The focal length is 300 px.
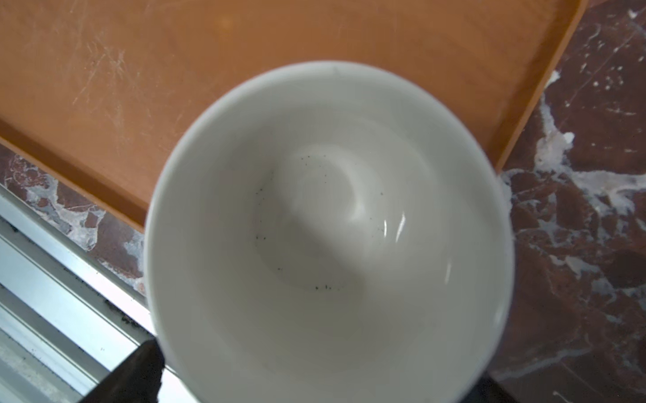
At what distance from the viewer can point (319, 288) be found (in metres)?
0.152

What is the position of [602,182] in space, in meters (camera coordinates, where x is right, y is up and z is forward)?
(0.138, 0.010, 0.166)

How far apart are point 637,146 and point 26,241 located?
32.8cm

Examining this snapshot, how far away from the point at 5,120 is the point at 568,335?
31.9cm

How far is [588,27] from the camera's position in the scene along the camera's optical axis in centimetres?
16.3

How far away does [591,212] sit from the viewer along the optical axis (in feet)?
0.545

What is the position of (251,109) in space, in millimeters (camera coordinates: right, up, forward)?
(-19, 23, 76)

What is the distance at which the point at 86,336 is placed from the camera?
15.9 centimetres

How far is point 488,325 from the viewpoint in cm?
7.4

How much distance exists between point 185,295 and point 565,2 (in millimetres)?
205

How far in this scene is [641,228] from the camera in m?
0.167

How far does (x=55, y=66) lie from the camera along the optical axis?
0.493 feet

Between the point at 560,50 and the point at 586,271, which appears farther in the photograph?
the point at 586,271

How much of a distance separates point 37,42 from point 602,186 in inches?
12.16

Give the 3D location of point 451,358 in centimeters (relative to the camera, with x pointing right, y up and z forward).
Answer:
(3.0, -3.5, 7.9)

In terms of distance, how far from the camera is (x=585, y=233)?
0.167 meters

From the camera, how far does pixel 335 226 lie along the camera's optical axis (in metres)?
0.153

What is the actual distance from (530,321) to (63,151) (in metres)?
0.261
